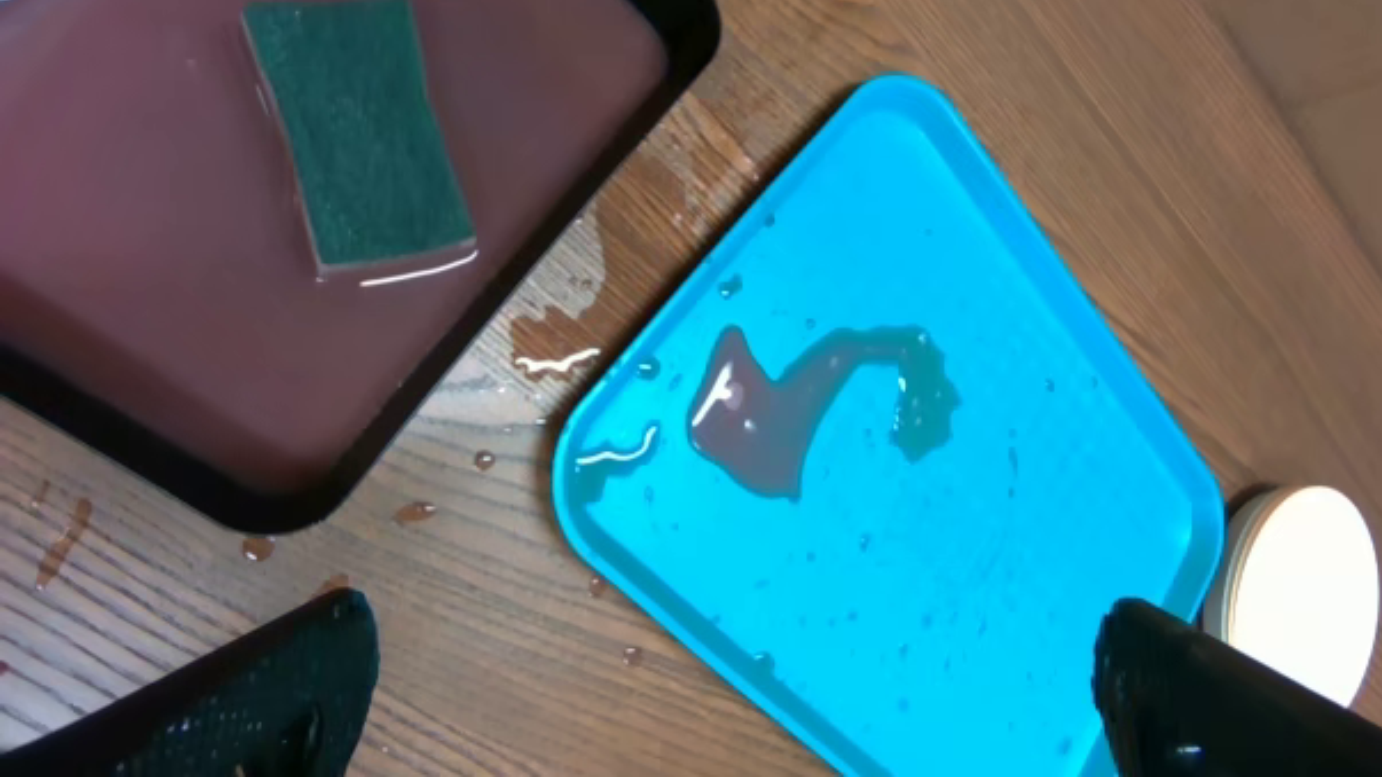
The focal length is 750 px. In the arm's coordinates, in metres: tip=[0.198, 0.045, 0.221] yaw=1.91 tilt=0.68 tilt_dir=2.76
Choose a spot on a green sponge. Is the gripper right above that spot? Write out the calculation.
Green sponge: at (363, 131)
Where the gripper would land: (459, 464)
Error right in the picture ≈ -0.039 m
Error up in the picture ≈ 0.119 m
Picture right, in the arm's axes = (cos(yaw), sin(yaw)) = (cos(1.91), sin(1.91)) = (-0.333, 0.943)
Picture up, in the arm's axes = (-sin(yaw), cos(yaw)) = (-0.943, -0.333)
Move = error right * picture right + error up * picture up = -0.039 * (-0.333, 0.943) + 0.119 * (-0.943, -0.333) = (-0.099, -0.076) m
Goal = tip + move = (0.198, 0.045) + (-0.099, -0.076) = (0.099, -0.031) m
Length of the move = sqrt((-0.099)^2 + (-0.076)^2) = 0.125 m
Lined up (within 0.02 m)? 0.125 >= 0.02, so no
